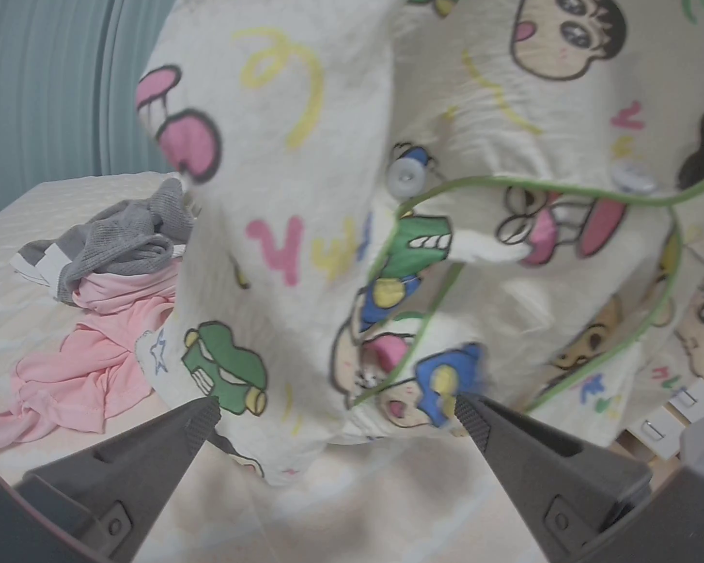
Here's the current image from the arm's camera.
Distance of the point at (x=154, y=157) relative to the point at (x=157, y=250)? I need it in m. Around 1.240 m, point to point.
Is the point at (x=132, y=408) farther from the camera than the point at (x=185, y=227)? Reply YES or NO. NO
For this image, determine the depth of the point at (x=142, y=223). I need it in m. Estimated at 0.223 m.
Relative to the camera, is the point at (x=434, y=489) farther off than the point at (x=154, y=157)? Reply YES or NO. NO
